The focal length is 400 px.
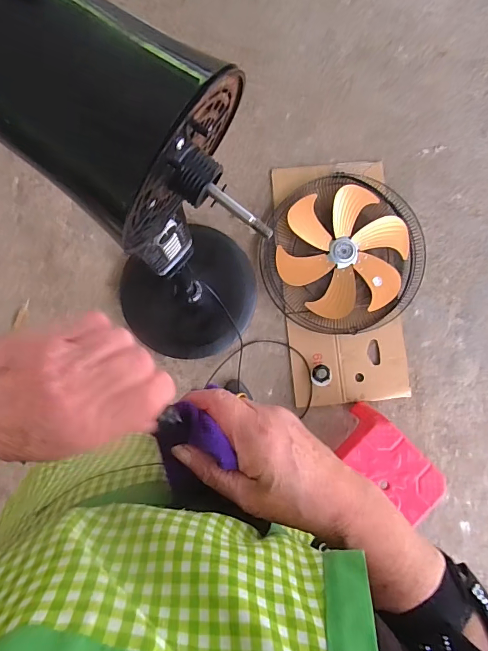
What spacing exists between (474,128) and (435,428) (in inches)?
39.86

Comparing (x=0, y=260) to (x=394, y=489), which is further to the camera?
(x=0, y=260)

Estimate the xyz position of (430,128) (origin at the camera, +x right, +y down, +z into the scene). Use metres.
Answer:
(0.631, -0.663, 1.344)

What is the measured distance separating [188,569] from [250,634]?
0.04m

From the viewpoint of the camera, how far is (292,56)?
1.35 meters

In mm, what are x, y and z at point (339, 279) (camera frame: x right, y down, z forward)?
(306, -146, 1271)

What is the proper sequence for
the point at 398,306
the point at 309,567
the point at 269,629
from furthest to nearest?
1. the point at 398,306
2. the point at 309,567
3. the point at 269,629

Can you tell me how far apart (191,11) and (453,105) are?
36.66 inches

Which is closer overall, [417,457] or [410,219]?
[417,457]

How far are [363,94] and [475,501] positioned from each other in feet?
4.57

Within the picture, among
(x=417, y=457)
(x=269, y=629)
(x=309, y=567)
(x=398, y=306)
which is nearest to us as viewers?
(x=269, y=629)

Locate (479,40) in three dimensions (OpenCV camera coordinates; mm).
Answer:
(801, -967, 1353)

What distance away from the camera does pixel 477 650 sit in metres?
0.24

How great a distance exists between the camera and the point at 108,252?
4.273 feet

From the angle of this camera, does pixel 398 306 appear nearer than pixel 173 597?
No

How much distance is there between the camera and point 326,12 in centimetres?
136.1

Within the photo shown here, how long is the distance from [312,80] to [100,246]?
0.91 m

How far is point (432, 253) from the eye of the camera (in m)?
1.34

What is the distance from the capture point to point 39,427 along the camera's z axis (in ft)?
0.66

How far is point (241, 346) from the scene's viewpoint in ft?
4.07

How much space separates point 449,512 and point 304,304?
81.5cm

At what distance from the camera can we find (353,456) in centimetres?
109.0

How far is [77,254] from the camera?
129.1 centimetres
